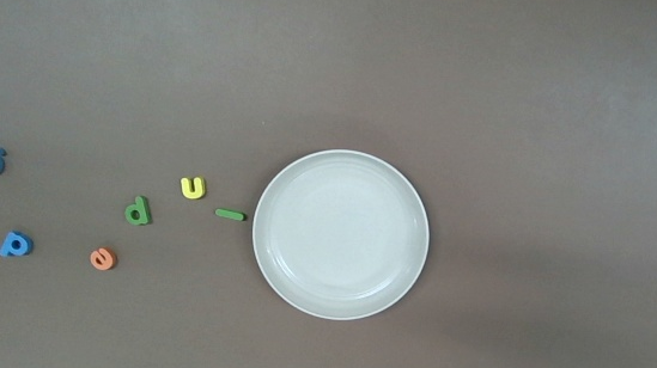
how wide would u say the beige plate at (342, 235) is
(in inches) About 7.9 in.
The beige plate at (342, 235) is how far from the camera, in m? About 0.545 m.
